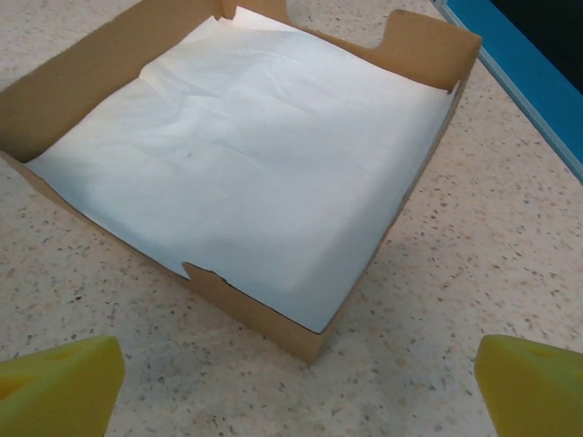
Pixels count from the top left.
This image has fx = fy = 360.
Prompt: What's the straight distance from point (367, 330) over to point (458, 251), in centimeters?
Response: 7.2 centimeters

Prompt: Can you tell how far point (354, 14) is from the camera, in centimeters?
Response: 33.1 centimeters

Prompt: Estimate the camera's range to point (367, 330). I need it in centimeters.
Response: 17.9 centimeters

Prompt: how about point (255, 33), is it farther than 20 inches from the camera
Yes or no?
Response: no

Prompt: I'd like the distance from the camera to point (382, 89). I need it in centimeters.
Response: 24.2 centimeters

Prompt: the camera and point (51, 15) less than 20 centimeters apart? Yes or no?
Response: no

